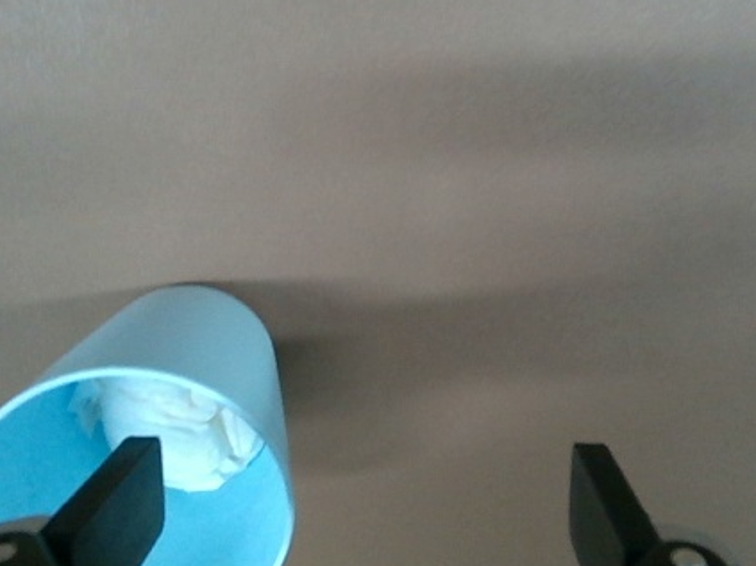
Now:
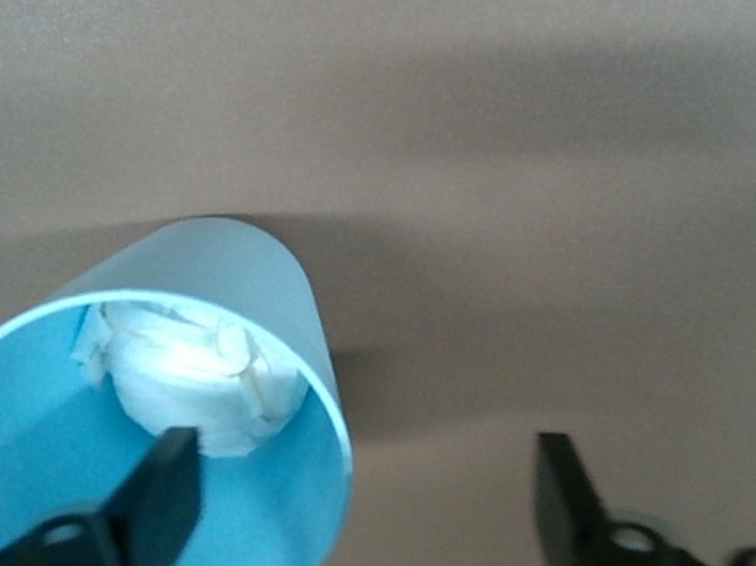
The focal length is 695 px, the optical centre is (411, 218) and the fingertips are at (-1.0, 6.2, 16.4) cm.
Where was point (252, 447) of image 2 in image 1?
[220, 482]
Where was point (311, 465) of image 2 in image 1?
[268, 495]
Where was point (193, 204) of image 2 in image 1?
[171, 270]
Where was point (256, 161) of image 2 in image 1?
[232, 214]
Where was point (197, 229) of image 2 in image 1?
[173, 298]
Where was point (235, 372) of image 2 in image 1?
[205, 419]
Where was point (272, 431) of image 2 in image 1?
[237, 468]
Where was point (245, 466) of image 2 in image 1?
[213, 498]
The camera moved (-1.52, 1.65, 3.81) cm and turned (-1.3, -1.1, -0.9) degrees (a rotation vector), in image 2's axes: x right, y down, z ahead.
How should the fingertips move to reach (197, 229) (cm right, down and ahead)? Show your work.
Same point in image 1: (173, 298)
Lens distortion: small
With the camera's turn undone = (173, 298) rotated by (1.3, 1.1, 0.9) degrees = (187, 278)
Disparity in y = 278 - 229 = 49 px
Pixels from centre = 278 - 218 = 60 px
Depth = (focal length * move down - pixels from centre * move ahead) / disparity = (695 * 1.65 - 60 * 3.81) / 49 = (1146.75 - 228.6) / 49 = 918.15 / 49 = 18.7 cm
Right of the camera = (x - centre x) * depth / focal length = (197 - 411) * 18.7 / 695 = -5.8 cm
Down from the camera = (y - centre y) * depth / focal length = (229 - 218) * 18.7 / 695 = 0.3 cm
From the fingertips = (right, down, depth) - fingertips = (-5.8, 0.3, 18.7) - (-1.0, 6.2, 16.4) = (-4.8, -5.9, 2.3) cm
Would closing now pinch that exact spot? no
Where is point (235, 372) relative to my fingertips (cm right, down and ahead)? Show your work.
Same point in image 1: (205, 419)
Lens distortion: small
With the camera's turn undone = (205, 419) rotated by (1.3, 1.1, 0.9) degrees = (218, 398)
Disparity in y = 398 - 372 = 26 px
Pixels from centre = 398 - 218 = 180 px
Depth = (focal length * move down - pixels from centre * move ahead) / disparity = (695 * 1.65 - 180 * 3.81) / 26 = (1146.75 - 685.8) / 26 = 460.95 / 26 = 17.7 cm
Right of the camera = (x - centre x) * depth / focal length = (235 - 411) * 17.7 / 695 = -4.5 cm
Down from the camera = (y - centre y) * depth / focal length = (372 - 218) * 17.7 / 695 = 3.9 cm
From the fingertips = (right, down, depth) - fingertips = (-4.5, 3.9, 17.7) - (-1.0, 6.2, 16.4) = (-3.5, -2.3, 1.3) cm
Would closing now pinch that exact spot? no
